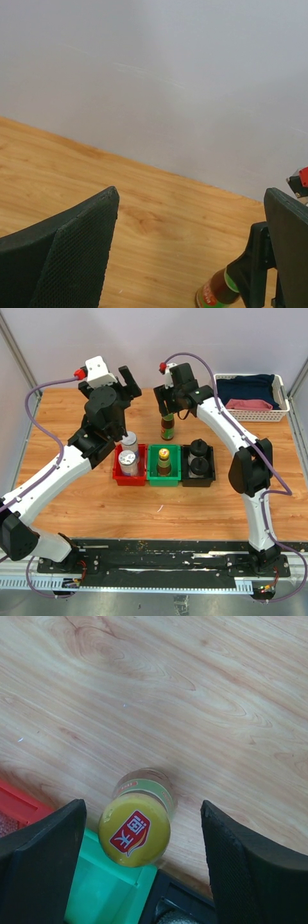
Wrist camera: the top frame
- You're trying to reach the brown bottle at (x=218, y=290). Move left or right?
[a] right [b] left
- a
